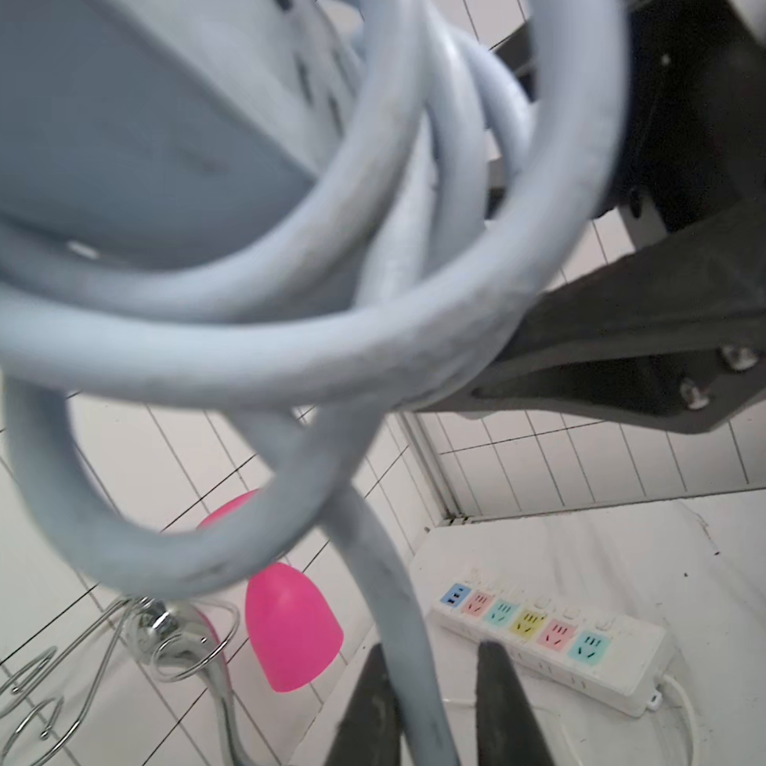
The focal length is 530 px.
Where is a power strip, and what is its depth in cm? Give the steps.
Location: (603, 652)
Endpoints: (535, 670), (567, 600)
Size in pixels = √((567 − 535)² + (670 − 600)²) = 77 px
True size ≈ 7.6 cm
Distance from the camera = focal length × true size ÷ size in pixels = 530 × 7.6 ÷ 77 = 52.3 cm
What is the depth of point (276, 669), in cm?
49.9
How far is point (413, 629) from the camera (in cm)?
8.1
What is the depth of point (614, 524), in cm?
70.9
